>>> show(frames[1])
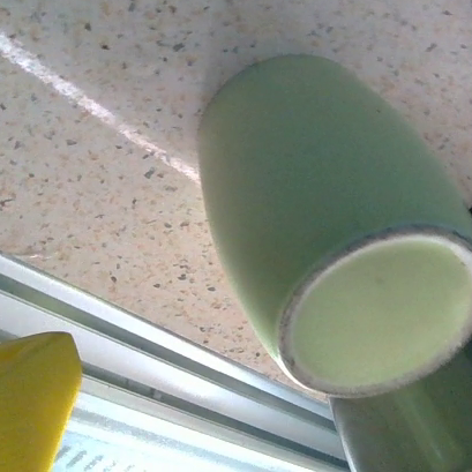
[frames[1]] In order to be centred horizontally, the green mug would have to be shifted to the left.
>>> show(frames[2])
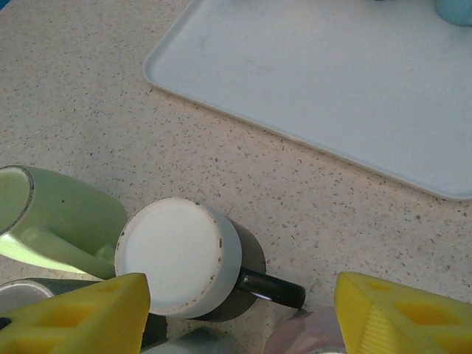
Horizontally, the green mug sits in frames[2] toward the left.
